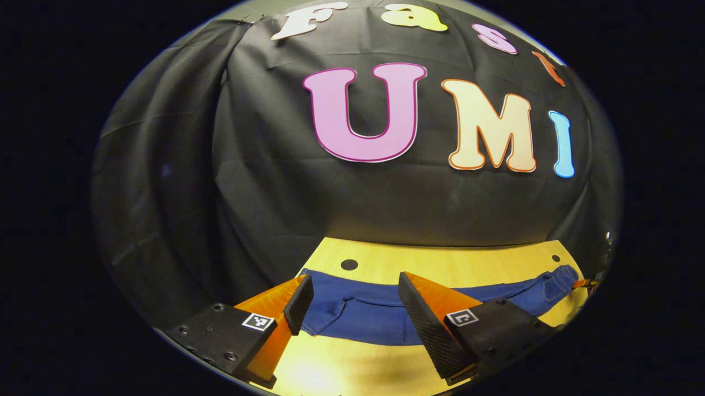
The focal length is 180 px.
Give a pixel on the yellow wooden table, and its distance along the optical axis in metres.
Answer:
(456, 264), 0.439 metres

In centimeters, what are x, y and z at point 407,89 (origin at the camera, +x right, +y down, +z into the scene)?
(12.2, -27.9, 32.5)

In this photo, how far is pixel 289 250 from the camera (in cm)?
67.1

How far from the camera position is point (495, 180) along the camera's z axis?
1.183 ft

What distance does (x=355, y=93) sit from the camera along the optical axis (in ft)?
1.196

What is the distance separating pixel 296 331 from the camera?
0.078 m

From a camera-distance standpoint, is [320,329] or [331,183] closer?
[320,329]

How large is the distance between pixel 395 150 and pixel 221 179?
2.099 ft

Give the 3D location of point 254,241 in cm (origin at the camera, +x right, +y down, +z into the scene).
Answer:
(-41.6, 20.9, 66.4)

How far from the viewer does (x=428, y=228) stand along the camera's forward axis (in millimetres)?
490

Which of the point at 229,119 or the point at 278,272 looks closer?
the point at 229,119

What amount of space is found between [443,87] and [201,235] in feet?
3.124

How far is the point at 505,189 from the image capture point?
0.359m

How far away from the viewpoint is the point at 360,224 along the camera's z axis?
21.49 inches

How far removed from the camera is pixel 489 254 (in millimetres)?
445

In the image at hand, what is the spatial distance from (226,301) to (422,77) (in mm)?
1195

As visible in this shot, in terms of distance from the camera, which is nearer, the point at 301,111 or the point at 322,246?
the point at 301,111

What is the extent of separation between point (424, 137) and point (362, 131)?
15.0 cm
